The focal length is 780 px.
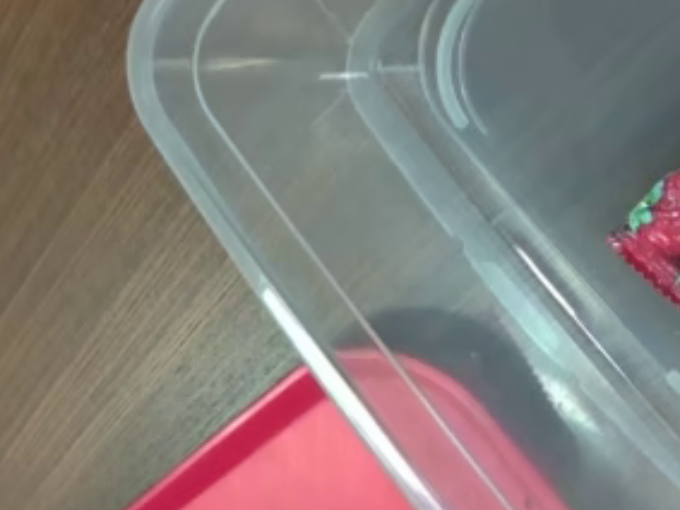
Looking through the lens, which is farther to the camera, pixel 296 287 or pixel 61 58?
pixel 61 58

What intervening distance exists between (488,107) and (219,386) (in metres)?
0.152

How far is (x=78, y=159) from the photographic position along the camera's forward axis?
1.039ft

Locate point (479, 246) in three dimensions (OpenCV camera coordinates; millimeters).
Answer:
(42, -2, 241)

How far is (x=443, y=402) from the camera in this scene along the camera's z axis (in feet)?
0.832

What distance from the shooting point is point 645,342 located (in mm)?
226

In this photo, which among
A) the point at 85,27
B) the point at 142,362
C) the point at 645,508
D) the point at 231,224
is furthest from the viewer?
the point at 142,362

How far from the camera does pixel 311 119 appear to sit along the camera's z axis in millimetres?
250

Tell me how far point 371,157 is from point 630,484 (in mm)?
127

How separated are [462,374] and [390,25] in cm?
11.0

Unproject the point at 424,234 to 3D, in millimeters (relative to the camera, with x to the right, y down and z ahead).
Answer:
(26, -6, 248)

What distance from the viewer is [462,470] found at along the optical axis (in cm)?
15.8

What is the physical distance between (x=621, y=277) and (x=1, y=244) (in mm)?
267

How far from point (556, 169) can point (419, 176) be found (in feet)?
0.134

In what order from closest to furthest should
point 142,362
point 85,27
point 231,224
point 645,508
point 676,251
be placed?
point 231,224 < point 676,251 < point 645,508 < point 85,27 < point 142,362

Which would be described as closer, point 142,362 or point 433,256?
point 433,256

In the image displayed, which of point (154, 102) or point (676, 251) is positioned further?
point (676, 251)

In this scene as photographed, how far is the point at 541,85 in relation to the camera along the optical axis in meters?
0.225

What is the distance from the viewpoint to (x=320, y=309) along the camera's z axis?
160 millimetres

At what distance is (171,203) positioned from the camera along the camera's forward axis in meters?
0.299

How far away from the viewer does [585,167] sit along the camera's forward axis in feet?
0.735

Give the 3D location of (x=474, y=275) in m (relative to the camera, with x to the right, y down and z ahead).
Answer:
(0.041, 0.007, 0.244)
